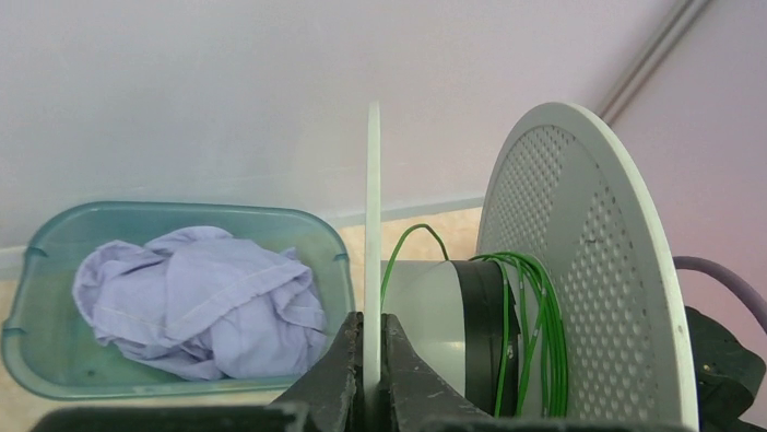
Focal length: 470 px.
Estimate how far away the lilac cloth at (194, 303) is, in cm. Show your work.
Physical size ≈ 27.4 cm
Edge pixels: (77, 308), (317, 298)
Size in pixels = √((317 - 77)² + (308 - 298)²) = 240 px
Depth = focal length · physical size / size in pixels = 470 · 27.4 / 240 = 53.7 cm
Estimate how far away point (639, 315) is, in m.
0.11
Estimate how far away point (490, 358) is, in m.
0.15
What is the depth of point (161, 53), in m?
0.46
